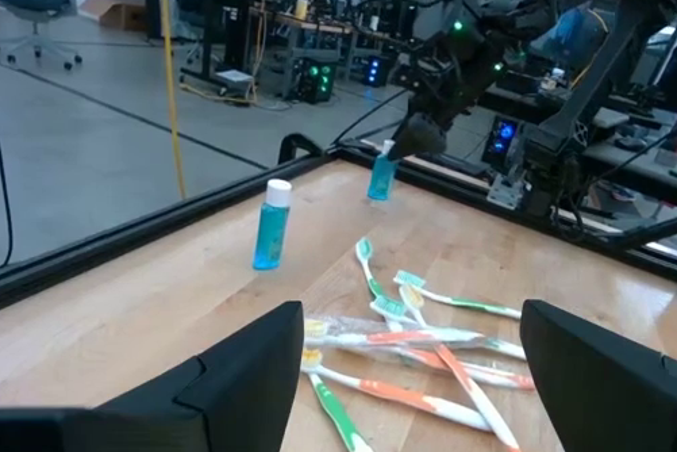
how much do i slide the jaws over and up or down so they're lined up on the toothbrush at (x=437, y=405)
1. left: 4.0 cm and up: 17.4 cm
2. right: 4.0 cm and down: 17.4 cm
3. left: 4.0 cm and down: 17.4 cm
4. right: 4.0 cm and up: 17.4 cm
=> 2.
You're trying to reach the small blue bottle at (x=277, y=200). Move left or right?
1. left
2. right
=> 1.
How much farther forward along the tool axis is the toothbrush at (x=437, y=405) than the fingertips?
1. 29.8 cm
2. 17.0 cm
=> 2.
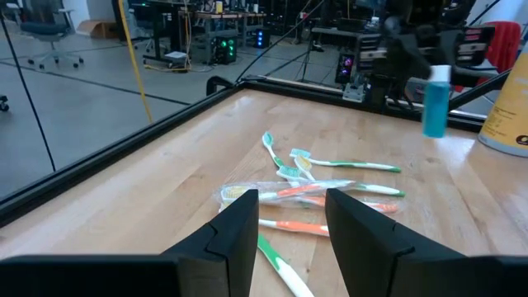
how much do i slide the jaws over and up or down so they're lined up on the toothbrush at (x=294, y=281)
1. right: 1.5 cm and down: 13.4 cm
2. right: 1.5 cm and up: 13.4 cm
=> 1.
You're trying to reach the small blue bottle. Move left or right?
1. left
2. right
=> 2.
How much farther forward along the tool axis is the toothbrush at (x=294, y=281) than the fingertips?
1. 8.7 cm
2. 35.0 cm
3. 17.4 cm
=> 1.
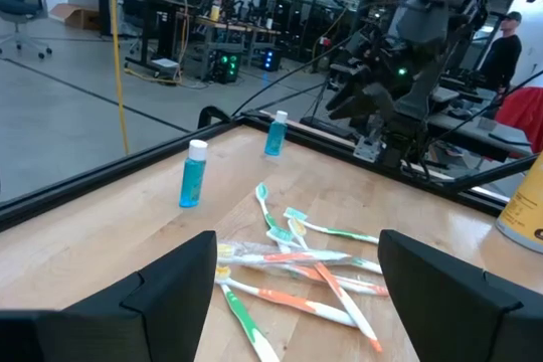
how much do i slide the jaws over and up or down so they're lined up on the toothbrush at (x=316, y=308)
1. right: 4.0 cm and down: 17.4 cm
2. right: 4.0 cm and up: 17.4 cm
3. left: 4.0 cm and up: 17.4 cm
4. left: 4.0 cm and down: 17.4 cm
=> 1.
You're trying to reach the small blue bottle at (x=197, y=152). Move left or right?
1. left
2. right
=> 1.
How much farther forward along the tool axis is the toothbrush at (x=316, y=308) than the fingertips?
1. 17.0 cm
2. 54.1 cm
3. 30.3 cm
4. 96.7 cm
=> 1.
